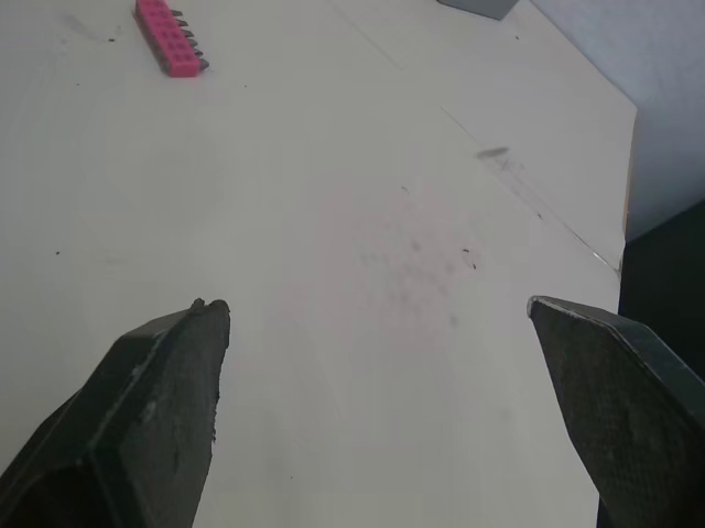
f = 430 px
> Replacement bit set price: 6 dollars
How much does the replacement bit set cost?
6 dollars
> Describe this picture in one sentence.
Two dark, worn gripper fingers are open above a scuffed white surface, with a pink holder of small metal bits near the top left and part of a grey object at the top edge.
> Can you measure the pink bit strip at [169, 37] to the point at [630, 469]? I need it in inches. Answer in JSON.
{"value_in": 10.3}
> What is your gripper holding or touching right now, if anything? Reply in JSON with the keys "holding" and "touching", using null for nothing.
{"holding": null, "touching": null}
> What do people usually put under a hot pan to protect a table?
A trivet
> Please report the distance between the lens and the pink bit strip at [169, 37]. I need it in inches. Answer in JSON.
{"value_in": 8.9}
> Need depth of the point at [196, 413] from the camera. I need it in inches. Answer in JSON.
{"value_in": 3.0}
